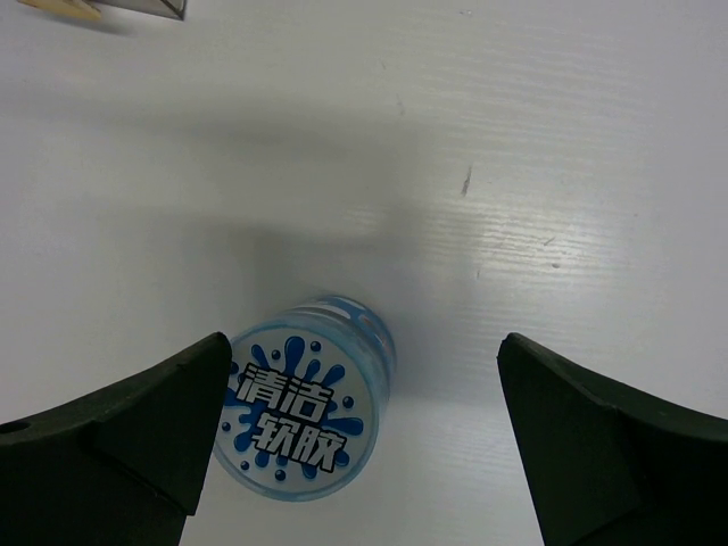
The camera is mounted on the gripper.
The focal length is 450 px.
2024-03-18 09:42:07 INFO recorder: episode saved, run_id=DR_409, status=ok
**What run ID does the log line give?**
The run ID is DR_409.

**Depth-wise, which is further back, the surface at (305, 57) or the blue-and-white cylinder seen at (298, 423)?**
The surface at (305, 57)

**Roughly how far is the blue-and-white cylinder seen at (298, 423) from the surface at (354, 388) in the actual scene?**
Approx. 2.4 cm

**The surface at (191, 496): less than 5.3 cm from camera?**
Nope

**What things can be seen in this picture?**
A round tub with a blue splash design and Chinese characters on its lid, two dark gripper fingers, a pale scuffed surface, and part of a tan and grey object at the top left edge.

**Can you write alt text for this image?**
A robot gripper's two dark fingers reach over a pale tabletop, with a round labelled tub close to one of them.

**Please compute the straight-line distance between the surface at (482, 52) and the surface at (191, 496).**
Approx. 20.0 cm

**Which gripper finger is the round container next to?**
It is next to the left gripper finger.

